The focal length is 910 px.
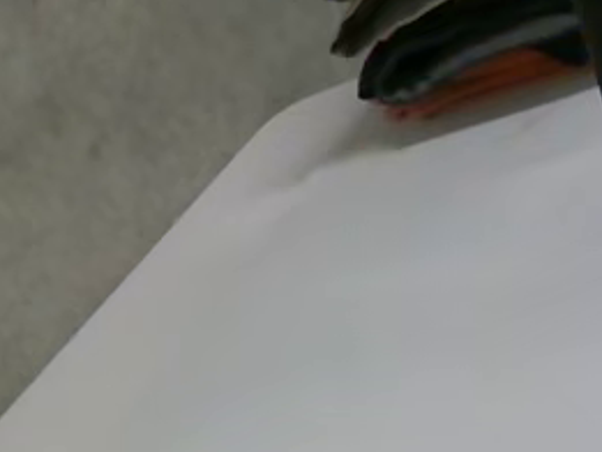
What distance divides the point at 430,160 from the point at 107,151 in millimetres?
332

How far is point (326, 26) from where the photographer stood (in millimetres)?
1126

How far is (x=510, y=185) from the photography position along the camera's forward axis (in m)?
0.55

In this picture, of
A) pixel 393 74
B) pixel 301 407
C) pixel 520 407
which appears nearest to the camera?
pixel 520 407

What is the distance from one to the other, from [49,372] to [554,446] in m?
0.48

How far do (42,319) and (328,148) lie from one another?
11.28 inches

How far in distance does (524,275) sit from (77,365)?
0.38m

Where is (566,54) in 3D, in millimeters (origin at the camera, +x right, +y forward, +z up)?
(173, 622, 114)

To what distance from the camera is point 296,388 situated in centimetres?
49.0

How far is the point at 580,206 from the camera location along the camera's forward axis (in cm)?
48.9

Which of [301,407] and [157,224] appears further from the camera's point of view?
[157,224]

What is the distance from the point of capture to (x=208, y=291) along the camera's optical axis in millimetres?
675

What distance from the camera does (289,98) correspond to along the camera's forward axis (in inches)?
41.28

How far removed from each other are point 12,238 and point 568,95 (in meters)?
0.45

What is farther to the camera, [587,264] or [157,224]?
[157,224]

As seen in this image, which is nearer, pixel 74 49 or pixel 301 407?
pixel 301 407

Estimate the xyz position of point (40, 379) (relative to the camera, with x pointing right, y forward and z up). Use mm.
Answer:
(-214, 726, -126)

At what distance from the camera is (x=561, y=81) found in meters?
0.63

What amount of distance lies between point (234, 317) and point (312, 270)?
0.06m

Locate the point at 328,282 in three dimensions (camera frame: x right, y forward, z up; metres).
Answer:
(0.016, 0.576, -0.035)

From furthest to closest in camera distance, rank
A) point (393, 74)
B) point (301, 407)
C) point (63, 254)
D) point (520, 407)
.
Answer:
point (63, 254) > point (393, 74) > point (301, 407) > point (520, 407)

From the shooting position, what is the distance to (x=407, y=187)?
62.7 centimetres

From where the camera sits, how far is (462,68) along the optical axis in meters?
0.63
